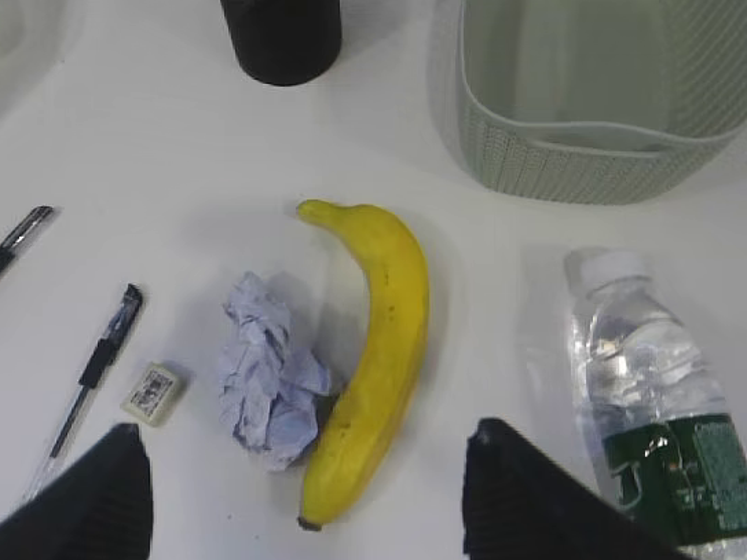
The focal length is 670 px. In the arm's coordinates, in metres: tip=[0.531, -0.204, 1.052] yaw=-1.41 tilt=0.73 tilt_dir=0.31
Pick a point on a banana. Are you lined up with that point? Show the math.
Banana: at (376, 354)
Where the gripper would land if lowered straight down: (356, 478)
Error right in the image ≈ 0.012 m
Error up in the image ≈ 0.064 m
Image right, in the arm's axes = (cos(yaw), sin(yaw)) = (cos(-1.41), sin(-1.41)) = (0.160, -0.987)
Image up, in the arm's axes = (-sin(yaw), cos(yaw)) = (0.987, 0.160)
Move = error right × image right + error up × image up = 0.012 × (0.160, -0.987) + 0.064 × (0.987, 0.160) = (0.065, -0.002) m
Goal = tip + move = (0.531, -0.204) + (0.065, -0.002) = (0.596, -0.206) m
Length of the move = √(0.065² + (-0.002)²) = 0.065 m
Lined up (within 0.02 m)? 0.065 ≥ 0.02, so no
